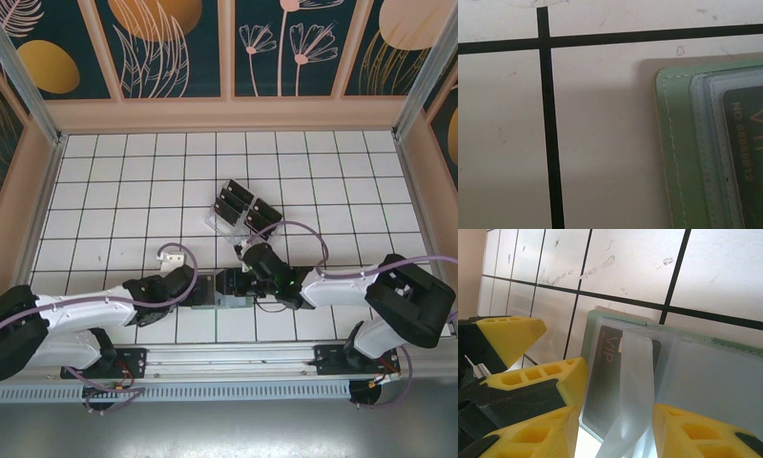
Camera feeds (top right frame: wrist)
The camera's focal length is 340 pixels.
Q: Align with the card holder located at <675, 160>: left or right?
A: right
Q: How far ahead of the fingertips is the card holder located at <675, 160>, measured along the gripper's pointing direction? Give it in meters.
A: 0.018 m
